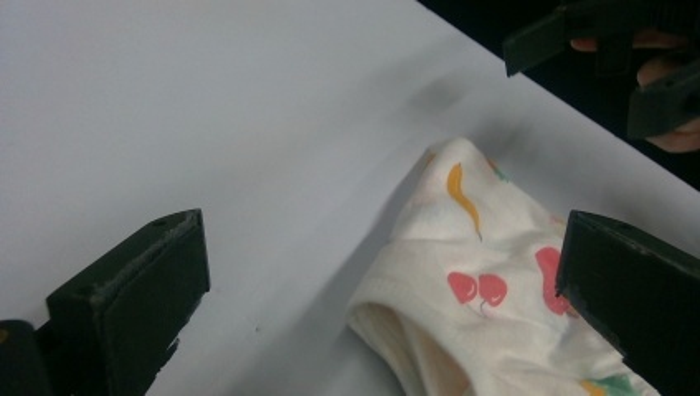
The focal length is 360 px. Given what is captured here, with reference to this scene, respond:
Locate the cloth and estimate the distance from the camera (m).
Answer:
(486,273), 0.166 m

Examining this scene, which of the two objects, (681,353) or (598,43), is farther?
(598,43)

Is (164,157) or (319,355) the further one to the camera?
(164,157)

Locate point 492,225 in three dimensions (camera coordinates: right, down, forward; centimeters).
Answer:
(8.2, 1.5, 20.5)

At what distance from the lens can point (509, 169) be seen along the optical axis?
26.3 centimetres

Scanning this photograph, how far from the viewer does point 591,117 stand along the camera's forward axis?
1.320 ft

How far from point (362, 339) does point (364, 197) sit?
75 millimetres

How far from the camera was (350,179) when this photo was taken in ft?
0.65

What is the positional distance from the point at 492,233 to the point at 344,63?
16.4 centimetres

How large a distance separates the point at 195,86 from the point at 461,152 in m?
0.16

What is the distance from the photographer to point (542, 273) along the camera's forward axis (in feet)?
0.58

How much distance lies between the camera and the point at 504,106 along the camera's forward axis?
1.062 feet

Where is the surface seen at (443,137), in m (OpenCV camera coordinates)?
(0.067, -0.044, 0.257)

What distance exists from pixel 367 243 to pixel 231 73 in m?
0.13

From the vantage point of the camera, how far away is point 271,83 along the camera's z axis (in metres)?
0.23

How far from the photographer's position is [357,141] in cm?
21.9

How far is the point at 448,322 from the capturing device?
12.8 centimetres

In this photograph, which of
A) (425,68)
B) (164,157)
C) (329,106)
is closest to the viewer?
(164,157)
